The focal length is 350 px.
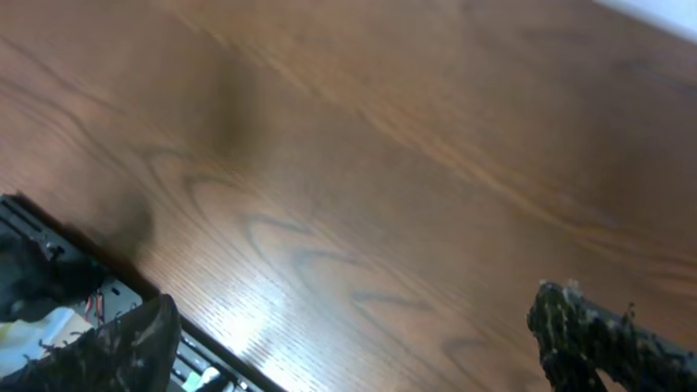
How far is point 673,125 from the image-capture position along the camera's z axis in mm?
489

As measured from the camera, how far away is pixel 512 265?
0.48 meters

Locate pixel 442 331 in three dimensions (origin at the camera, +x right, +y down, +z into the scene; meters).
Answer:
(0.130, 0.183, 0.470)

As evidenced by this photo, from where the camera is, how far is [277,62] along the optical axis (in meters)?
0.56

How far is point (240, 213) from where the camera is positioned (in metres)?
0.53

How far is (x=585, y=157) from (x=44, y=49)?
2.932ft

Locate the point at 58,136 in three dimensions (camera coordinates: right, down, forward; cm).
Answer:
(-47.4, -9.6, 57.8)

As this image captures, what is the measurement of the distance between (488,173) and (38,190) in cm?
70.1

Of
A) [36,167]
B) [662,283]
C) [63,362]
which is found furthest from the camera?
[36,167]

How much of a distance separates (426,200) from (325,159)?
0.16m

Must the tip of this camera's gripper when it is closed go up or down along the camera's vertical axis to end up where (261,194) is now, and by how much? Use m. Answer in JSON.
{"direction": "up", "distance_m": 0.035}

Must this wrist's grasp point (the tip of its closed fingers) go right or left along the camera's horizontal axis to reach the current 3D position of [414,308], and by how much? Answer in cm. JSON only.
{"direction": "right", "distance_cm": 9.4}

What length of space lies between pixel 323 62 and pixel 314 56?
0.066ft

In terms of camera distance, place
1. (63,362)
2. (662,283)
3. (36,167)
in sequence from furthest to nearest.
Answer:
(36,167), (662,283), (63,362)

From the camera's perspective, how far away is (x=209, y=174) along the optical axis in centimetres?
54.1

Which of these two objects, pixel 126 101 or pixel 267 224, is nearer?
pixel 267 224

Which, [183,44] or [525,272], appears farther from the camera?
[183,44]

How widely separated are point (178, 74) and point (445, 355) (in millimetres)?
589

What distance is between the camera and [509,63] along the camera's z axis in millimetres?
528

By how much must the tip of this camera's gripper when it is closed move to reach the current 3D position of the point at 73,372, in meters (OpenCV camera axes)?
(-0.050, -0.002, -0.030)

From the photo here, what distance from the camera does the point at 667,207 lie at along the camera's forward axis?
18.54 inches

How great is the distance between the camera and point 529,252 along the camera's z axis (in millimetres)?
477

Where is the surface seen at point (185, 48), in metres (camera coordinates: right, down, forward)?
(-0.266, -0.243, 0.585)

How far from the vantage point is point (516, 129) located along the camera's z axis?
0.51m

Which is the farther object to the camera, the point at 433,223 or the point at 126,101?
the point at 126,101

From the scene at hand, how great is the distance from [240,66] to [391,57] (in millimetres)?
243

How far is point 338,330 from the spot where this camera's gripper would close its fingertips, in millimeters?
416
